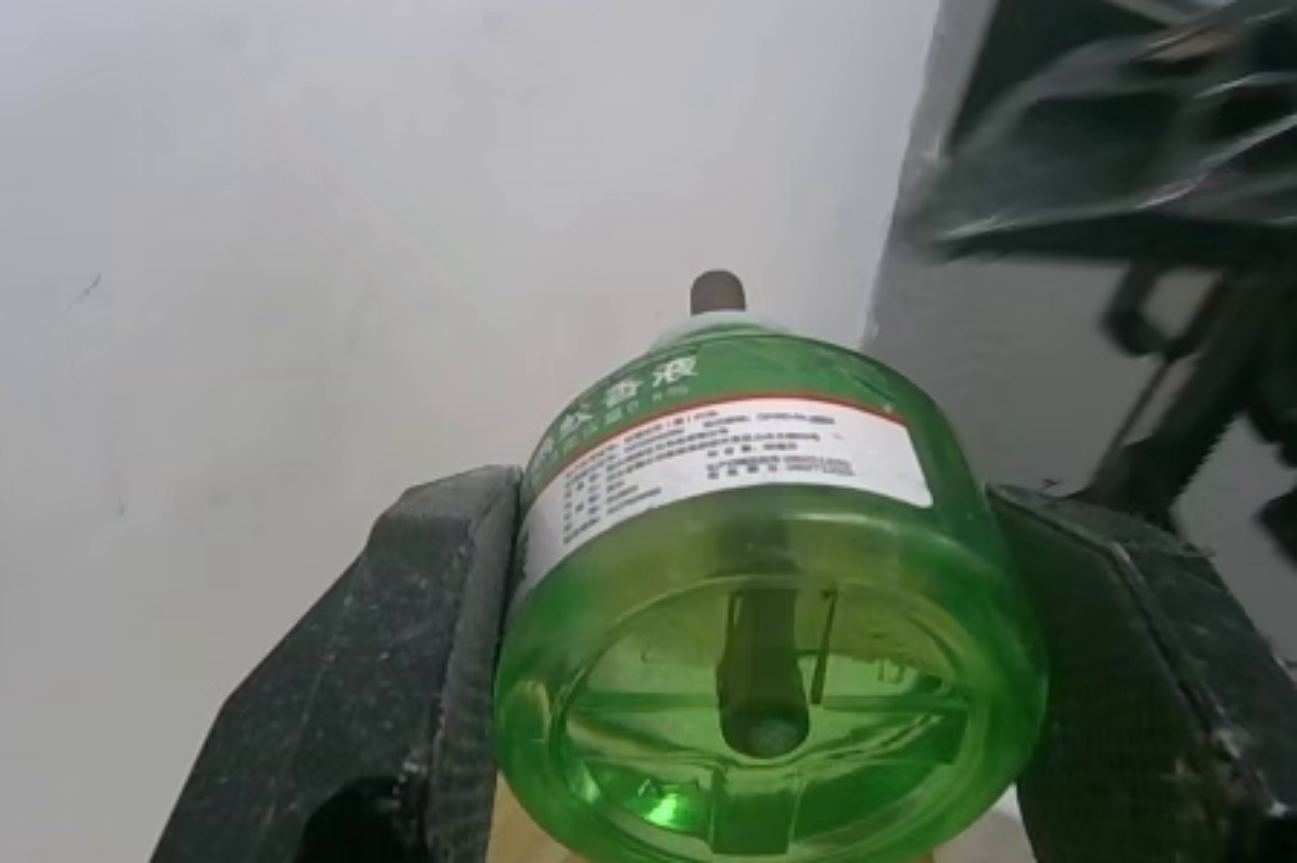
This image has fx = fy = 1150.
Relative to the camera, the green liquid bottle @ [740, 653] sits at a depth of 8 centimeters.
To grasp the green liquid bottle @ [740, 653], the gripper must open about 5 centimeters.
